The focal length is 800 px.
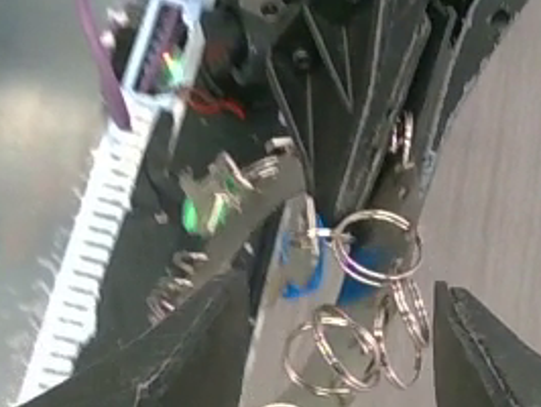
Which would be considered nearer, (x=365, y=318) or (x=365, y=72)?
(x=365, y=318)

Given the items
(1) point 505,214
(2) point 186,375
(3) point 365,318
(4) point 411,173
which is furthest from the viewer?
(1) point 505,214

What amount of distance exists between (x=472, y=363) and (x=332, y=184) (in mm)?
139

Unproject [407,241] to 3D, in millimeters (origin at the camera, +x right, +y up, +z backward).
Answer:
(36, -10, -207)

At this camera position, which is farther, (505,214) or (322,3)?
(505,214)

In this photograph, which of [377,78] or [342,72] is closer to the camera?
[377,78]

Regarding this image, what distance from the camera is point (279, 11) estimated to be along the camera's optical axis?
0.276 meters

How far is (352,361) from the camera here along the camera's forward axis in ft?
0.641

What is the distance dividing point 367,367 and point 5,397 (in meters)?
0.395

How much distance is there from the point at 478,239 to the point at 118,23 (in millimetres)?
326

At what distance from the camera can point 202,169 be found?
591mm

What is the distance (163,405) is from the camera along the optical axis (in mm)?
89

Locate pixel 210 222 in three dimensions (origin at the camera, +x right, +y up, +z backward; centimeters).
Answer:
(-2.3, -0.8, -32.6)

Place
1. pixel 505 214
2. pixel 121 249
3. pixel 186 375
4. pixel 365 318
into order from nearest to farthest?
pixel 186 375 < pixel 365 318 < pixel 121 249 < pixel 505 214

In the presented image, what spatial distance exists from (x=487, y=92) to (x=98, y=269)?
0.349 m

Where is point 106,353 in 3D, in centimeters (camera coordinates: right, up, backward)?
(-10.8, -10.0, -54.8)

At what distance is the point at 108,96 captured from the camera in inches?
23.37

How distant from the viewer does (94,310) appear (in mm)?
555

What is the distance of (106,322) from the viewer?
1.817ft

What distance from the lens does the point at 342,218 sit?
0.227 metres

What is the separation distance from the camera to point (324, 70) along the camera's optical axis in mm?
263

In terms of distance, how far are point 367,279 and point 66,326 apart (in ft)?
1.266

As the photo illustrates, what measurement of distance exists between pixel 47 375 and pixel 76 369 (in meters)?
0.018
